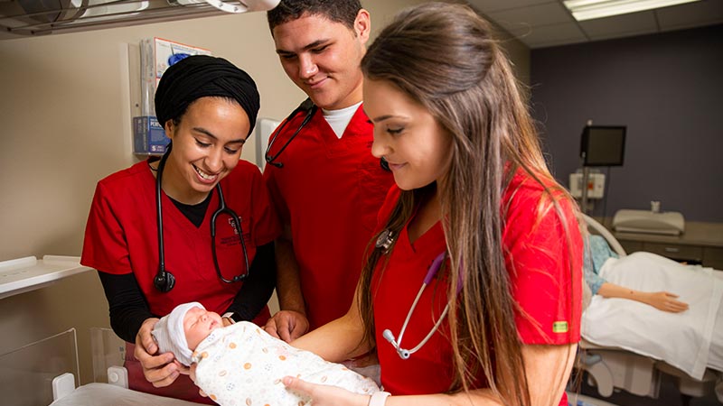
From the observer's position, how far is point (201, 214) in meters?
1.25

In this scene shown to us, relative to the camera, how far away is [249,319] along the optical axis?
1265 millimetres

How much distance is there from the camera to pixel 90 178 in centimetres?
152

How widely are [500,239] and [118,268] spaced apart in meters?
0.86

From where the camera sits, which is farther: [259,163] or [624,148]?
[624,148]

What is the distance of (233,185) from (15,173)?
1.87 feet

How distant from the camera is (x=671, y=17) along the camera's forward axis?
4.26 metres

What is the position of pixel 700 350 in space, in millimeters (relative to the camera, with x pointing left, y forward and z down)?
(-1526, 2199, 665)

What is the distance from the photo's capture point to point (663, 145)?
4.78 meters

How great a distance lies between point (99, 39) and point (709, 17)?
4.87 m

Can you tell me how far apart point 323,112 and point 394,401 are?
2.77 ft

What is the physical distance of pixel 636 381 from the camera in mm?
2400

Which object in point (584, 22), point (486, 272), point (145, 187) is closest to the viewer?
point (486, 272)

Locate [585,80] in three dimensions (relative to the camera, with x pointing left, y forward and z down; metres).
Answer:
(-2.36, 5.15, -1.29)

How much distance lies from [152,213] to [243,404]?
517mm

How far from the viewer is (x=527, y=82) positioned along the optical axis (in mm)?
5488

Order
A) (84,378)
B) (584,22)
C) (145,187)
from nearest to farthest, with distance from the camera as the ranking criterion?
(145,187) < (84,378) < (584,22)

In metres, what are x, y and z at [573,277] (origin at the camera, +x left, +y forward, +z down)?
(-0.33, 0.75, 0.11)

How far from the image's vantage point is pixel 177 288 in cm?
120

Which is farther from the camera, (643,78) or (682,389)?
(643,78)

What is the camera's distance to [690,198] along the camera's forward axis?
4695 millimetres

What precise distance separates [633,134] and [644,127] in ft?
0.38

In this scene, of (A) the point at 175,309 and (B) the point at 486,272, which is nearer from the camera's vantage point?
(B) the point at 486,272
